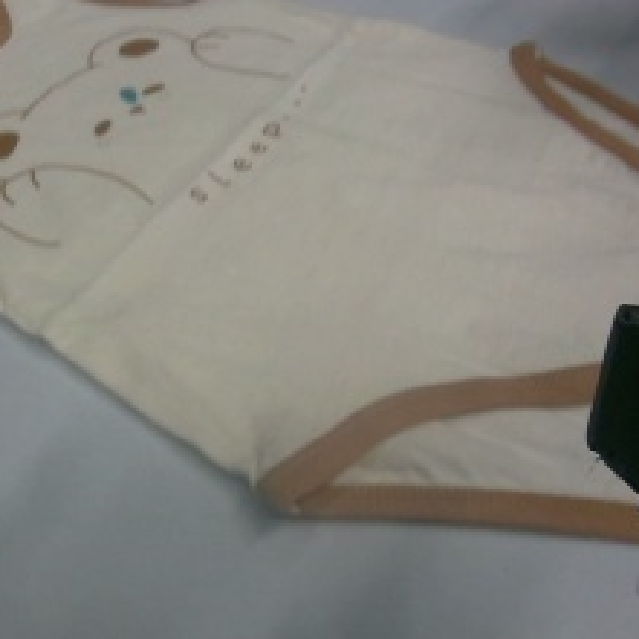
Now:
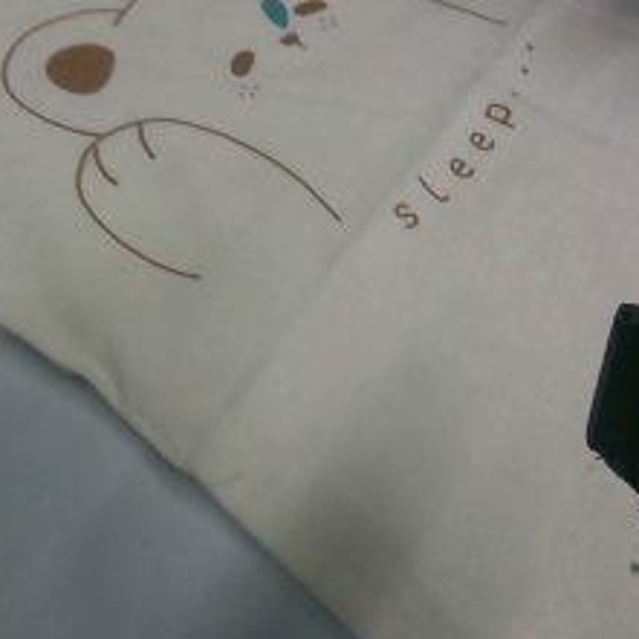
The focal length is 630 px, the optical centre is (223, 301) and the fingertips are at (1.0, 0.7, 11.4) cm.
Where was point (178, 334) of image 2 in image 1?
[42, 273]
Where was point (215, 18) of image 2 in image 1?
[87, 105]
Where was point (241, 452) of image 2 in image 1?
[72, 322]
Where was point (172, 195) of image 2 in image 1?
[47, 204]
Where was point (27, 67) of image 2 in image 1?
out of view
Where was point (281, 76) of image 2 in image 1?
[127, 131]
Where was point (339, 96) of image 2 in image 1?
[164, 136]
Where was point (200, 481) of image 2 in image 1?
[46, 339]
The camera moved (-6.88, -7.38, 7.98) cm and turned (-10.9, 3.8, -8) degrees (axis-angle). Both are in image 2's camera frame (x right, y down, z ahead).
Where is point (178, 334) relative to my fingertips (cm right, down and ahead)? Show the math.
Same point in image 1: (42, 273)
Lens distortion: small
With the camera's turn undone = (42, 273) rotated by (10.9, -3.8, 8) degrees = (4, 119)
Parallax in y = 119 - 334 = -215 px
Pixels from centre = 119 - 301 = -182 px
Depth = (focal length * move down - pixels from centre * move ahead) / parallax = (630 * (-7.38) - (-182) * 7.98) / (-215) = (-4649.4 - (-1452.36)) / (-215) = -3197.04 / (-215) = 14.9 cm
Right of the camera = (x - centre x) * depth / focal length = (178 - 223) * 14.9 / 630 = -1.1 cm
Down from the camera = (y - centre y) * depth / focal length = (334 - 301) * 14.9 / 630 = 0.8 cm
From the fingertips = (right, down, depth) - fingertips = (-1.1, 0.8, 14.9) - (1.0, 0.7, 11.4) = (-2.1, 0.1, 3.5) cm
Would the fingertips close on that exact spot? no
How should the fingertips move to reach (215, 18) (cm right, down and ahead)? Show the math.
Same point in image 1: (87, 105)
Lens distortion: small
With the camera's turn undone = (87, 105) rotated by (10.9, -3.8, 8) degrees = (69, -63)
Parallax in x = 69 - 215 = -146 px
Pixels from centre = 69 - 223 = -154 px
Depth = (focal length * move right - pixels from centre * move ahead) / parallax = (630 * (-6.88) - (-154) * 7.98) / (-146) = (-4334.4 - (-1228.92)) / (-146) = -3105.48 / (-146) = 21.3 cm
Right of the camera = (x - centre x) * depth / focal length = (215 - 223) * 21.3 / 630 = -0.3 cm
Down from the camera = (y - centre y) * depth / focal length = (18 - 301) * 21.3 / 630 = -9.6 cm
From the fingertips = (right, down, depth) - fingertips = (-0.3, -9.6, 21.3) - (1.0, 0.7, 11.4) = (-1.3, -10.3, 9.9) cm
Would the fingertips close on that exact spot? no
